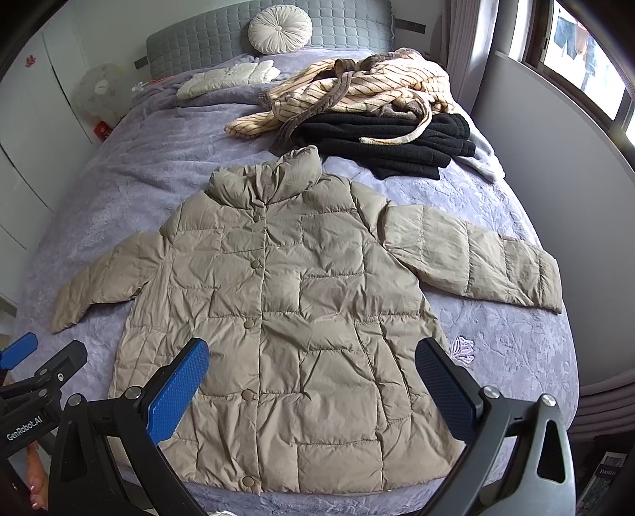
Compute the depth of pixel (221, 137) in camera coordinates. In millimeters, please. Roughly is fine. Return JSON. Answer: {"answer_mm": 698}
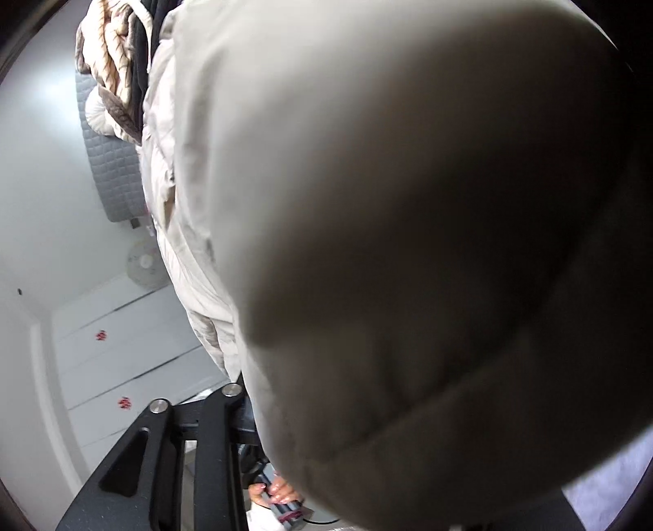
Compute the depth of pixel (112, 332) in camera coordinates. In millimeters, please. Roughly is fine. Return JSON. Answer: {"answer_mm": 1574}
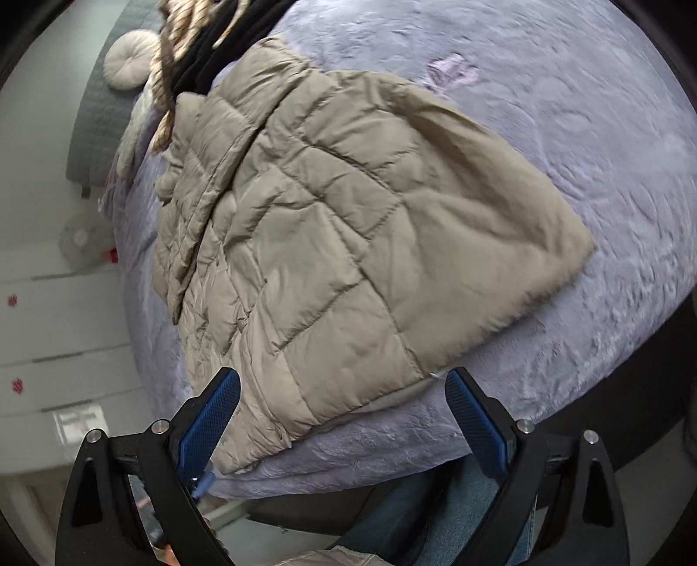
Compute the depth of pixel (535, 247) in camera coordinates. In millimeters, please. Roughly is fine. Return JSON. Answer: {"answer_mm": 98}
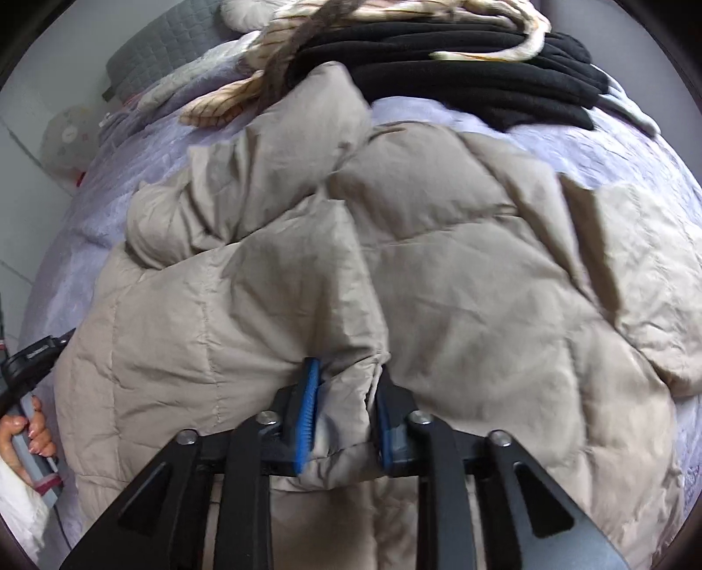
Compute the depth of pixel (207, 174) in camera coordinates. In millimeters, please. Roughly is fine. Return JSON. Answer: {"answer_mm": 178}
